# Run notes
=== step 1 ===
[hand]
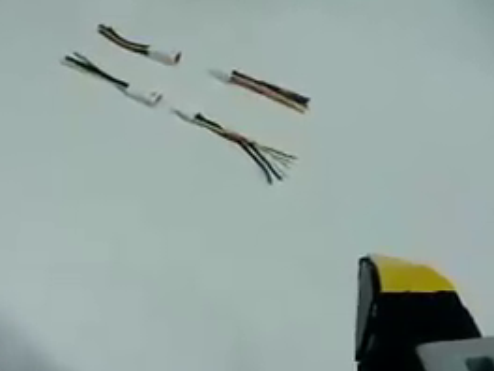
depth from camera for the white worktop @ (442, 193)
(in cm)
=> Depth: 27.1 centimetres.
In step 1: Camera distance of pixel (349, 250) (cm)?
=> 23.7 centimetres.
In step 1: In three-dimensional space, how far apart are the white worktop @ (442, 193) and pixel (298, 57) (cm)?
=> Just about 17.6 centimetres.
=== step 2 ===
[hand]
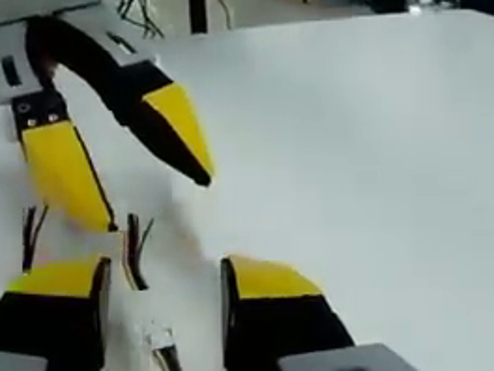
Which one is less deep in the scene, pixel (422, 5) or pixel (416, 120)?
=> Pixel (416, 120) is nearer the lens.
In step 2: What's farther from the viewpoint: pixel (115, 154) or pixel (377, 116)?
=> Pixel (377, 116) is deeper.
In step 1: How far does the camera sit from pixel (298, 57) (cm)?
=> 34.4 centimetres, roughly.
